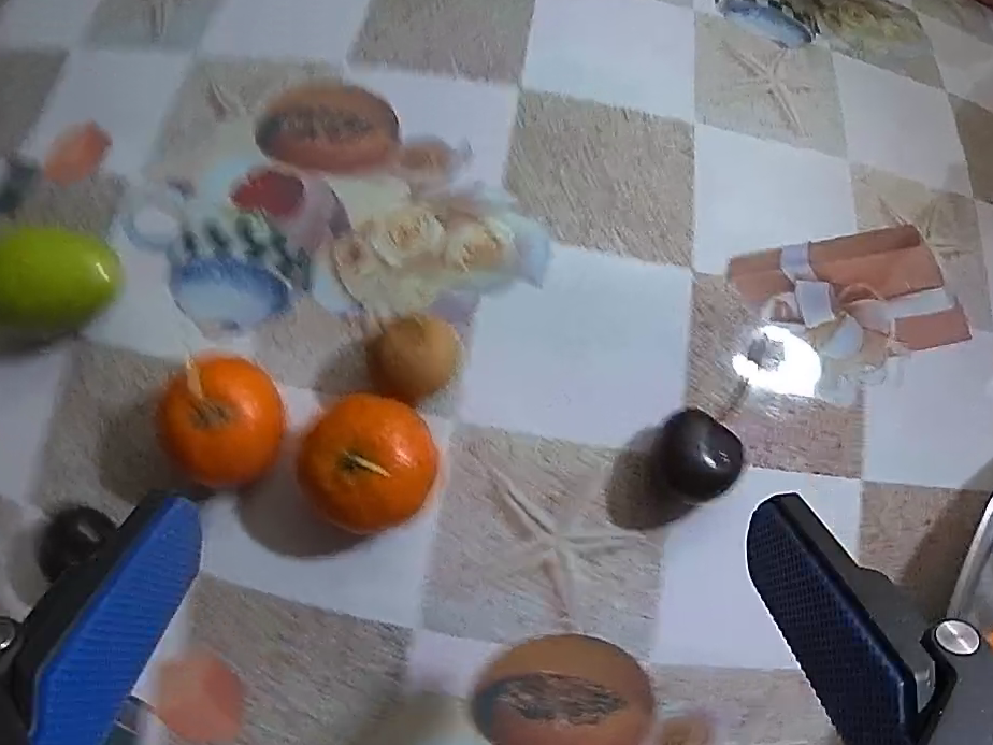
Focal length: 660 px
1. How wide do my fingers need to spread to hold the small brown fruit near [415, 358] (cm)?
~2.7 centimeters
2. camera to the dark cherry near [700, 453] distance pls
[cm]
~16.8 centimeters
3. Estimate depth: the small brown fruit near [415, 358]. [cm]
~17.6 centimeters
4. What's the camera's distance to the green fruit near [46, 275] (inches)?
~6.8 inches
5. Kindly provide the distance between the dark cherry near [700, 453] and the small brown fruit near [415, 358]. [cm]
~8.2 centimeters
